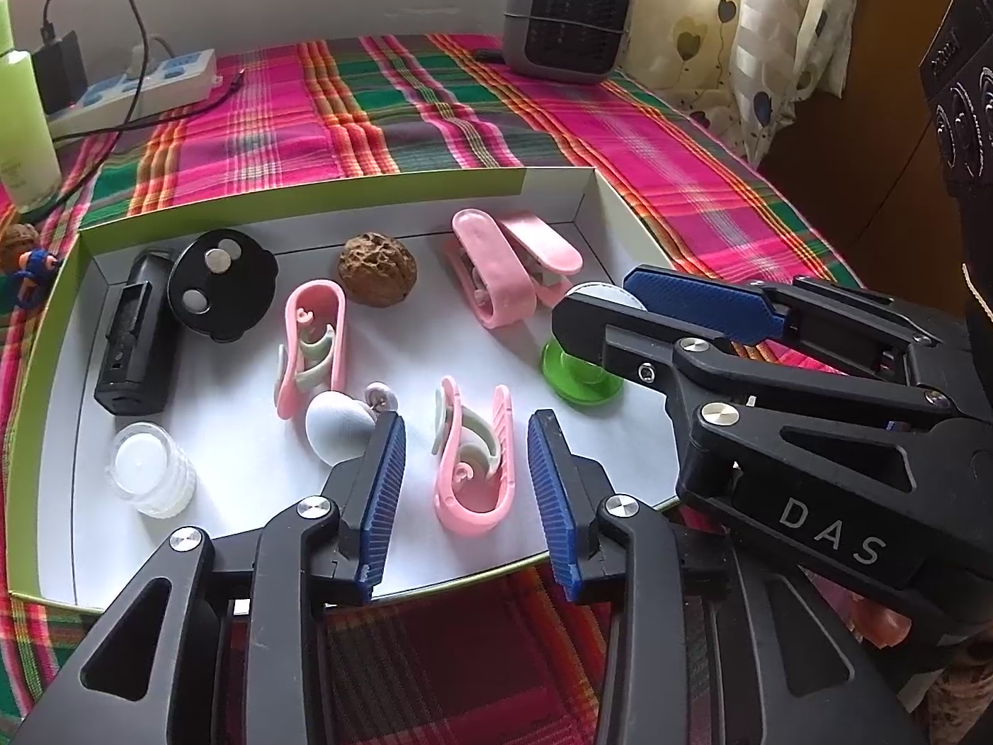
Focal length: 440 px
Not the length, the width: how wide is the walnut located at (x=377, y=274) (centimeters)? 3 centimeters
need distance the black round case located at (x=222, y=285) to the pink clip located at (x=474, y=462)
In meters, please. 0.11 meters
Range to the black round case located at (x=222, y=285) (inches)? 6 inches
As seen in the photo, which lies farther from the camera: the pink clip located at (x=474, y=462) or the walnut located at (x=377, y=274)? the walnut
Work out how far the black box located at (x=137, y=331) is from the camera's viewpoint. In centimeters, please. 12 centimeters
